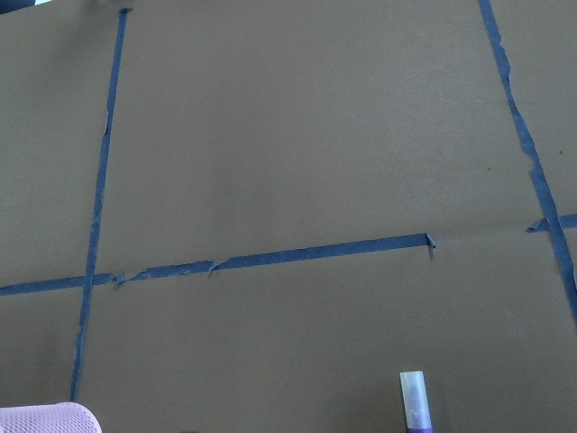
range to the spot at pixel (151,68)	18.7 inches
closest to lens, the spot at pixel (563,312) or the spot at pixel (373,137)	the spot at pixel (563,312)
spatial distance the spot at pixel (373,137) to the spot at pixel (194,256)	7.6 inches
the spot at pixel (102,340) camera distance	14.4 inches
